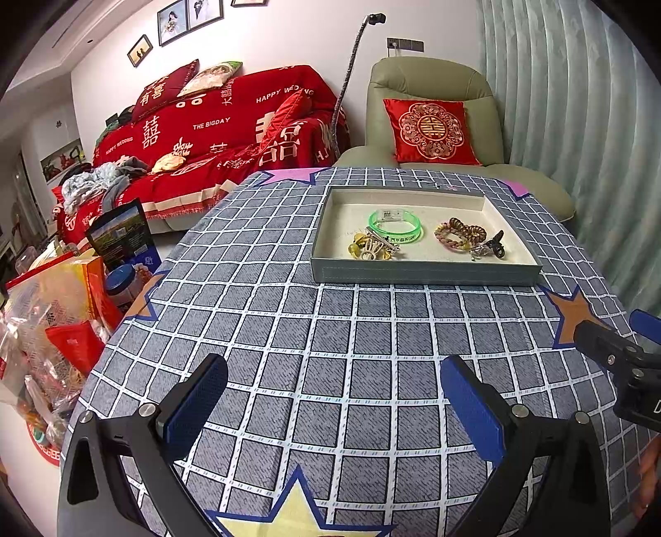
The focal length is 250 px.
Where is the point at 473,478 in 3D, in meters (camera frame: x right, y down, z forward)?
(0.104, 0.146, 0.127)

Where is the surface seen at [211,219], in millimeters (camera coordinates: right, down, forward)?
(-233, -122, 436)

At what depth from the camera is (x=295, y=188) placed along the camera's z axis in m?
0.522

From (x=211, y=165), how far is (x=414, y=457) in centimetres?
134.8

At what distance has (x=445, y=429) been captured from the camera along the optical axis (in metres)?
0.162

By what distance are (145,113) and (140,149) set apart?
1.073 ft

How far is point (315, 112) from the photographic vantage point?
1223 millimetres

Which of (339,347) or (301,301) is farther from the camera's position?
(301,301)

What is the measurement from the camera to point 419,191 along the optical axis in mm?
410

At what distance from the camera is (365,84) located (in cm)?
130.0

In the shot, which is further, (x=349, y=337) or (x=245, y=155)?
(x=245, y=155)

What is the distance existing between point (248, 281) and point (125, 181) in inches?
67.58

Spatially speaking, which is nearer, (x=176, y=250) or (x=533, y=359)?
(x=533, y=359)

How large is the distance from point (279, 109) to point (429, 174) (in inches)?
34.71

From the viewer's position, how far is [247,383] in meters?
0.205

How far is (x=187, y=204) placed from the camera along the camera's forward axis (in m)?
1.132

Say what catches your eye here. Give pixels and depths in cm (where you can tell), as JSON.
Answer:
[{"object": "red-covered sofa", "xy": [215, 124], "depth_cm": 137.3}, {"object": "green armchair", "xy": [434, 83], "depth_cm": 96.9}, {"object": "table", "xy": [289, 331], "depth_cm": 24.6}, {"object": "grey tray", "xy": [426, 276], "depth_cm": 27.0}, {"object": "green bangle", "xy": [395, 226]}]

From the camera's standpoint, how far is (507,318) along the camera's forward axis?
0.762 feet
